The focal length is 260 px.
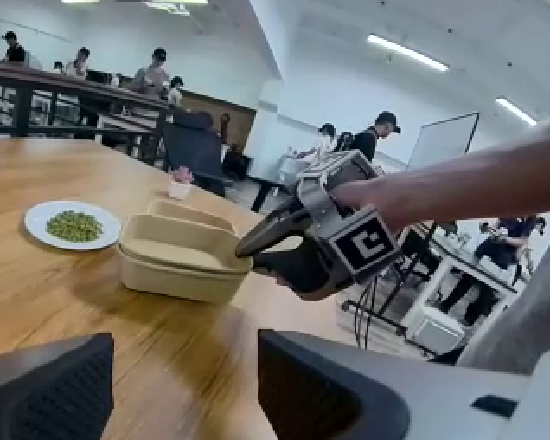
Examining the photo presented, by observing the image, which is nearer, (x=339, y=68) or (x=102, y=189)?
(x=102, y=189)

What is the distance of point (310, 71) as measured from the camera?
14.855ft

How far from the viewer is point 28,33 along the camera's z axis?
333.0cm

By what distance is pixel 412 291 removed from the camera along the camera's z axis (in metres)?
3.111

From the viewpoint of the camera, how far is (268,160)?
500.1 cm

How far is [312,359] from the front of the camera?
7.6 cm

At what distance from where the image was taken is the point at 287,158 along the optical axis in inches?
190.21

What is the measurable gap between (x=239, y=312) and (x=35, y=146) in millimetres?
777

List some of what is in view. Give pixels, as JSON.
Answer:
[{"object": "held container", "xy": [182, 255]}]

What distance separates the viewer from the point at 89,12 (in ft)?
12.966

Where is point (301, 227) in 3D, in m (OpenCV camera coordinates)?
(0.032, 0.009, 0.324)

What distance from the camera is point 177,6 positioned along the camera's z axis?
146.34 inches

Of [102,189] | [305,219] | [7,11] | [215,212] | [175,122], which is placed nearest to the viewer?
[305,219]

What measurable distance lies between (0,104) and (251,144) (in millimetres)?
4336

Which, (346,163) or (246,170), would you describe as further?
(246,170)

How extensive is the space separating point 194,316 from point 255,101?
5.056 m

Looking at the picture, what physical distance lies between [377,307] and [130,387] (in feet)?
8.406

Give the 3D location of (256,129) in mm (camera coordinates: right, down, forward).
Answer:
(-289, -1724, 4864)
